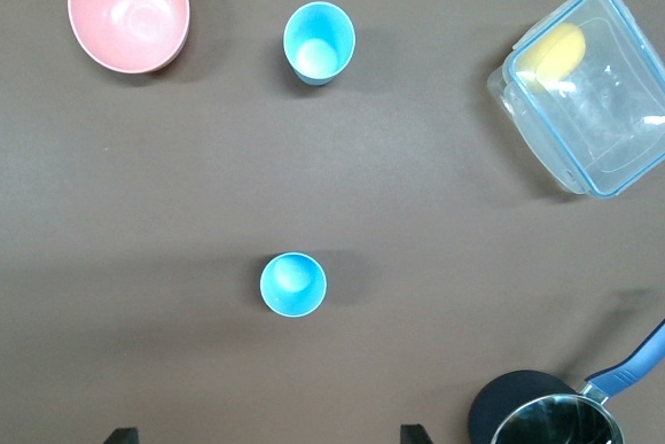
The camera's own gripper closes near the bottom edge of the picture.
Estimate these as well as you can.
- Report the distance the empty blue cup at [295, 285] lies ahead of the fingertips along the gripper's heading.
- Still 43.5 cm.
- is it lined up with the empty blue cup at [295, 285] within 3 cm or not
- yes
